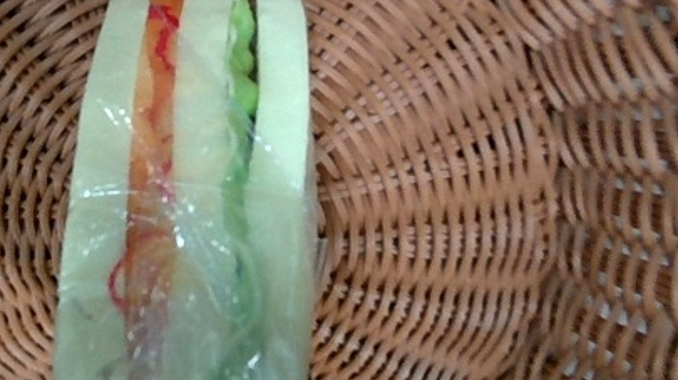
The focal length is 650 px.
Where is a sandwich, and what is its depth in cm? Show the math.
Position in the image: (190, 205)
Opposite edges: (64, 236), (315, 236)
Apparent size = 315 - 64 = 251 px
Actual size ~ 4.9 cm
Depth = focal length * actual size / apparent size = 650 * 4.9 / 251 = 12.7 cm
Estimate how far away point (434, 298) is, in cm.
19.8
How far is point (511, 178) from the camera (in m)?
0.19
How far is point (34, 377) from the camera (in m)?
0.21
